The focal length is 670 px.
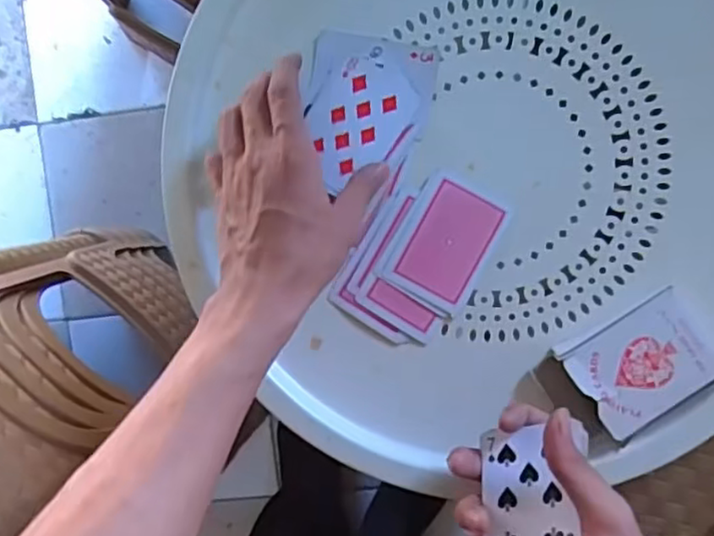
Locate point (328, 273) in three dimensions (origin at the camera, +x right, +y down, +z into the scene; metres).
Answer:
(-0.017, 0.003, 0.400)

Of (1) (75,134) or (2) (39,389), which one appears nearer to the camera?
(2) (39,389)

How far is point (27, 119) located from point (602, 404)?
92.9cm

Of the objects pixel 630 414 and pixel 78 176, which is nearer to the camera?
pixel 630 414

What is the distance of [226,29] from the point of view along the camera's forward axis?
1.537 ft

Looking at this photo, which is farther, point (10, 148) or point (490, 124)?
point (10, 148)

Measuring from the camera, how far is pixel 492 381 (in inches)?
18.73

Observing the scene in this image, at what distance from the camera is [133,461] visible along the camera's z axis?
310 millimetres

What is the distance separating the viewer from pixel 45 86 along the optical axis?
101.2 cm

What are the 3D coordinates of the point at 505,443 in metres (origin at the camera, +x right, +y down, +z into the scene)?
(0.092, 0.109, 0.418)

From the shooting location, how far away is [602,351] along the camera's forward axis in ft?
1.46

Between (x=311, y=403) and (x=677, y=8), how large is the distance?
362 mm

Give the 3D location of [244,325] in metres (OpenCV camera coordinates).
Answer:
(-0.061, 0.031, 0.363)

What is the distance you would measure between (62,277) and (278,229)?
44.8cm

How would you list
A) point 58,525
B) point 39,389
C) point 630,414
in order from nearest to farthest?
1. point 58,525
2. point 630,414
3. point 39,389

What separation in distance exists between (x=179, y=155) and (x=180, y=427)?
0.22 metres

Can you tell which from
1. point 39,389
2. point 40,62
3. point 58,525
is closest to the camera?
point 58,525

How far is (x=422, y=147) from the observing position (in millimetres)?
469

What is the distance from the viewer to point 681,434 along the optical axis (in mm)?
450

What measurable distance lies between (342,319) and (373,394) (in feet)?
0.19

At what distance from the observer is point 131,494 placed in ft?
0.98

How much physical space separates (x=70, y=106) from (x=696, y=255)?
2.926 ft

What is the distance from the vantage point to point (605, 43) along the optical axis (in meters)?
0.45
